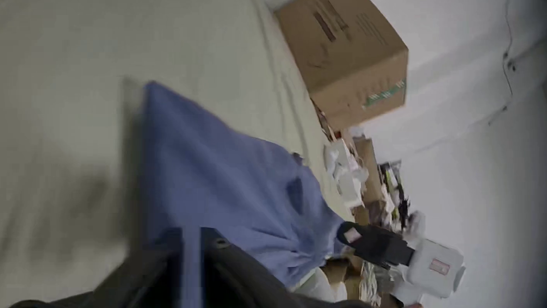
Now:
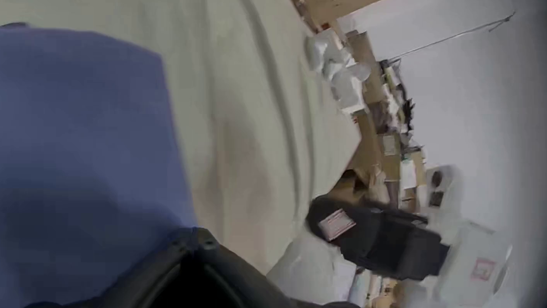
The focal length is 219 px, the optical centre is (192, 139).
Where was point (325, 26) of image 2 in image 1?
[338, 135]
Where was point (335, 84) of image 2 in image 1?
[340, 183]
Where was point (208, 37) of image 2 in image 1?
[288, 151]
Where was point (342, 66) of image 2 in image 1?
[348, 170]
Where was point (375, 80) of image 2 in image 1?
[375, 181]
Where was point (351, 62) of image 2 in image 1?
[354, 167]
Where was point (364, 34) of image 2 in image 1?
[370, 141]
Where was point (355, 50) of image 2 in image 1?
[360, 155]
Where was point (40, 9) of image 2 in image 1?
[247, 127]
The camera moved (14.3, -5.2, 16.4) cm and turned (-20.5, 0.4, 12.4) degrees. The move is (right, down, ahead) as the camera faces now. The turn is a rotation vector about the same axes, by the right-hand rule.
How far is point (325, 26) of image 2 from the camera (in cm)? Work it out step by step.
In image 1: (338, 135)
Lens distortion: too large to triangulate
Estimated depth ≈ 87.2 cm
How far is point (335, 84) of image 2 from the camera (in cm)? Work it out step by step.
In image 1: (340, 183)
Lens distortion: too large to triangulate
Estimated depth ≈ 58.1 cm
